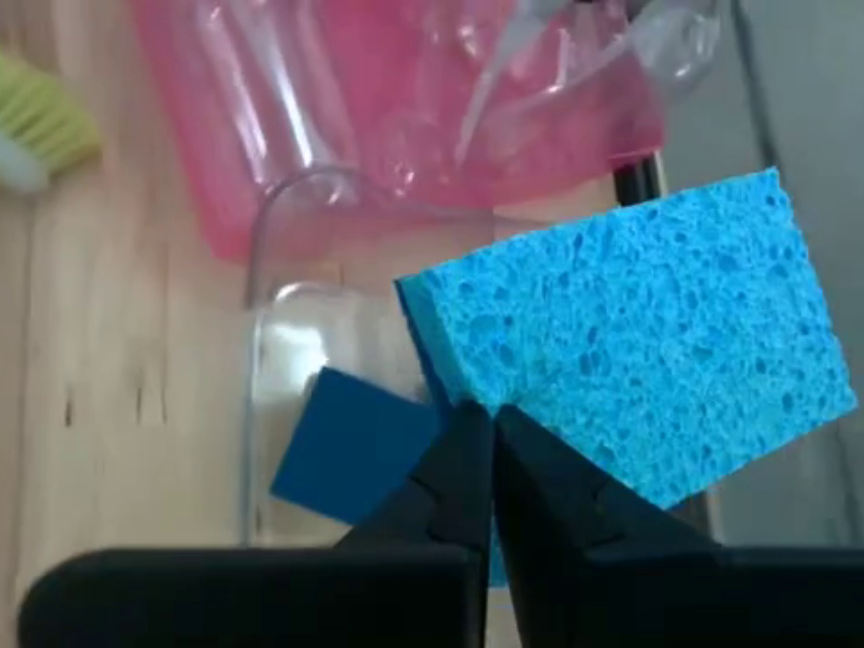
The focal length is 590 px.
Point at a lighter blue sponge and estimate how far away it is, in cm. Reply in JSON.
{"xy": [632, 323], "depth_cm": 12.6}
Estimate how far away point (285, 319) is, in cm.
29.3
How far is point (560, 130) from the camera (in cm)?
30.3
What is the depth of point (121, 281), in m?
0.269
